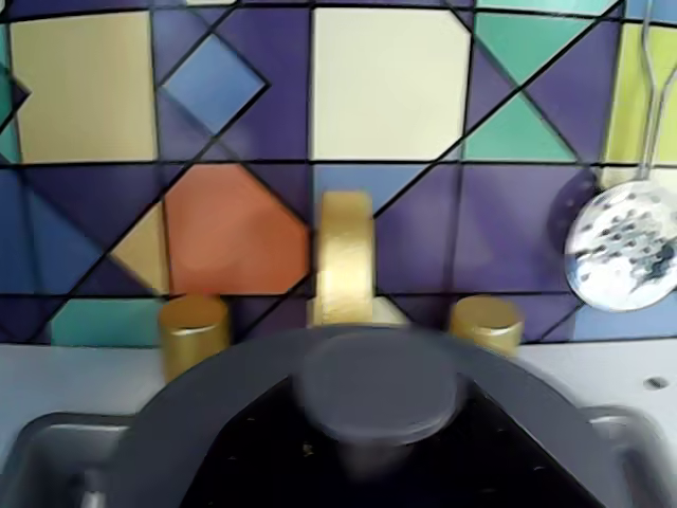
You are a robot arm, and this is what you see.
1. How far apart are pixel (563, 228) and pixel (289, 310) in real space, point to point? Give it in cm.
12.8 cm
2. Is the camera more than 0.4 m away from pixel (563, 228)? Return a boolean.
false
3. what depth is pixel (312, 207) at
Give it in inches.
11.6 in
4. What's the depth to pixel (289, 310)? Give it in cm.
31.6 cm
